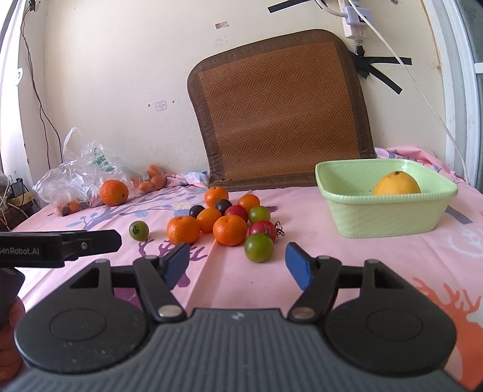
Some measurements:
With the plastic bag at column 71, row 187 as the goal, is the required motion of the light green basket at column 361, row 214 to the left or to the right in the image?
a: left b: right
a: left
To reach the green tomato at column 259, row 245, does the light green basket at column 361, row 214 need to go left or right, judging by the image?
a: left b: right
a: left
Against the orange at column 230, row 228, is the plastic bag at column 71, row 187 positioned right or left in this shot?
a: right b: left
b: left
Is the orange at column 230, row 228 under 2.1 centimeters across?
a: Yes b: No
b: No
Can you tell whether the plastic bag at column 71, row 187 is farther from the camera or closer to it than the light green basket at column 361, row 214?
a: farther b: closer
a: farther
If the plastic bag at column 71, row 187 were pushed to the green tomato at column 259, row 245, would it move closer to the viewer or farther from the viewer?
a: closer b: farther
a: closer
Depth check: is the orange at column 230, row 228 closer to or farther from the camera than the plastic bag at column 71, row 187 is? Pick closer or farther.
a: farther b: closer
b: closer
